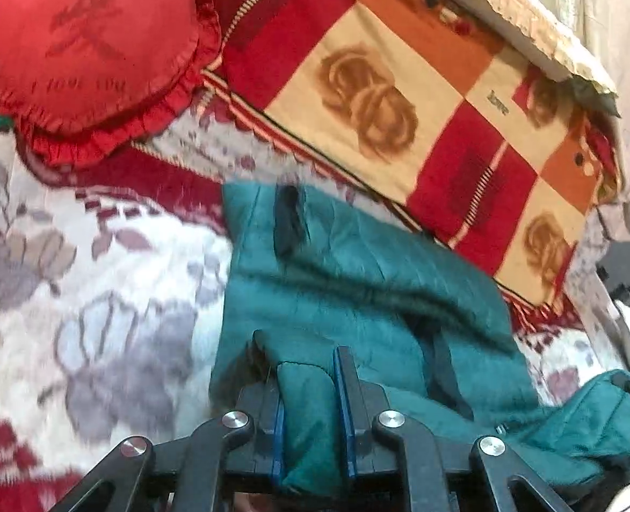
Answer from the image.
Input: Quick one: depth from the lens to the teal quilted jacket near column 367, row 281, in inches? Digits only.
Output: 13.2
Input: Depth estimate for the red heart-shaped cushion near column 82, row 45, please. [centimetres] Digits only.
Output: 27.6
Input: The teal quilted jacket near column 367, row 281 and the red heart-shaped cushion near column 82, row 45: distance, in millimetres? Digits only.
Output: 459
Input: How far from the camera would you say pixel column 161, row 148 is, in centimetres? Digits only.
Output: 45.2
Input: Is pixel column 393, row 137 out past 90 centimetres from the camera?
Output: no
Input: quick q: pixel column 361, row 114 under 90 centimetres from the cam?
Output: yes
